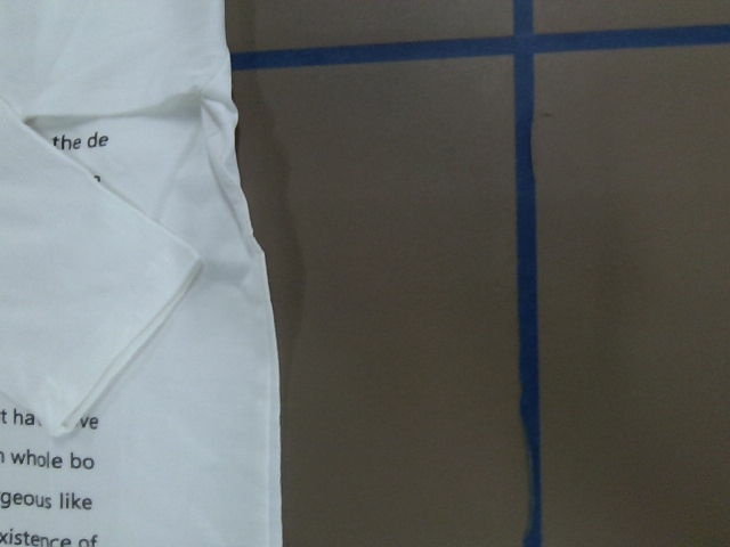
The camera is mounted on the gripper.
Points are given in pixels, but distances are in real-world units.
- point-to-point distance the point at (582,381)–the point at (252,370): 0.17 metres.
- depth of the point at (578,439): 0.27 metres.
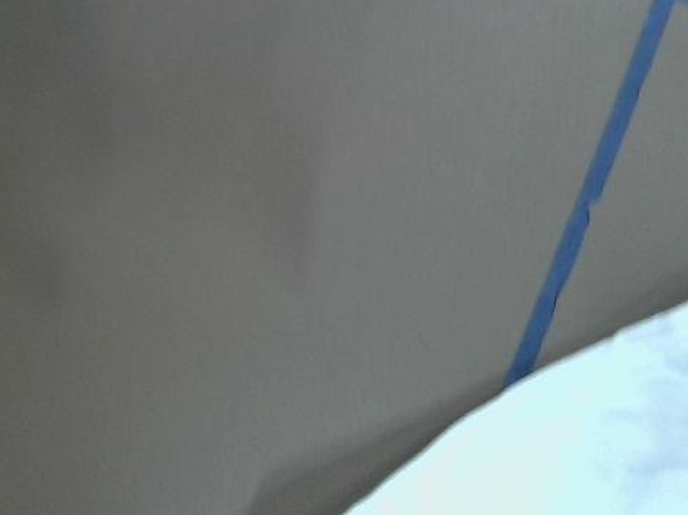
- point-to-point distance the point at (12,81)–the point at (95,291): 0.08 metres.
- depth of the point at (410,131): 0.26 metres.
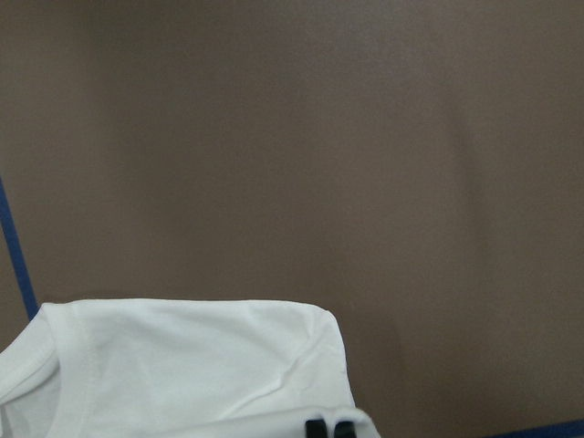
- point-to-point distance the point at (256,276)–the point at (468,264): 0.13 metres.
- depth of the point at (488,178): 0.25 metres.
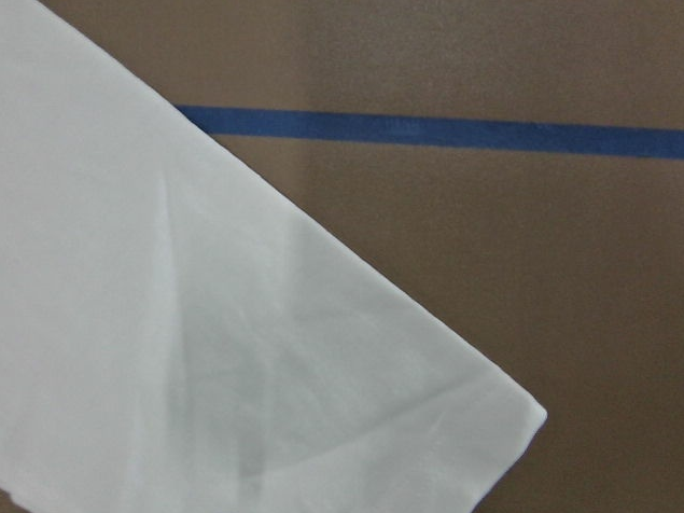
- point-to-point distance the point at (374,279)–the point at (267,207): 0.05 metres.
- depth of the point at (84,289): 0.18 metres.
